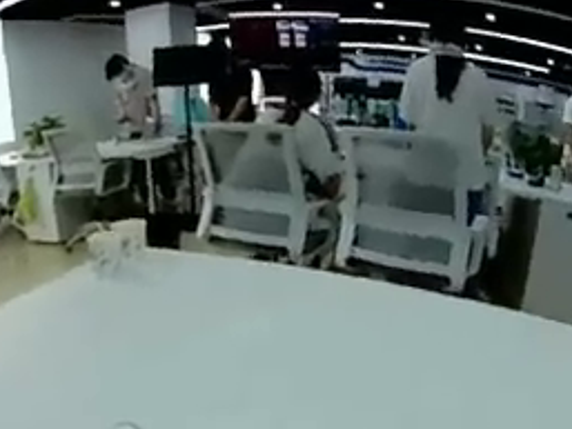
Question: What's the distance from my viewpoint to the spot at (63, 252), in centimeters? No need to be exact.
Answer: Looks like 341 cm.

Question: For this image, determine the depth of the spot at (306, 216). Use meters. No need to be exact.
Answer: Approximately 1.88 m.

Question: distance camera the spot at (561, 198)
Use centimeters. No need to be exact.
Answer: It's roughly 224 cm from the lens.

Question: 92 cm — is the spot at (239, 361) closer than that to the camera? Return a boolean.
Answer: true

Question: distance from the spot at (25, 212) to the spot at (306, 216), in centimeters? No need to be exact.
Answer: Around 289 cm, point to point.

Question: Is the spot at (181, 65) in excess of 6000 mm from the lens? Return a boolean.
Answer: false

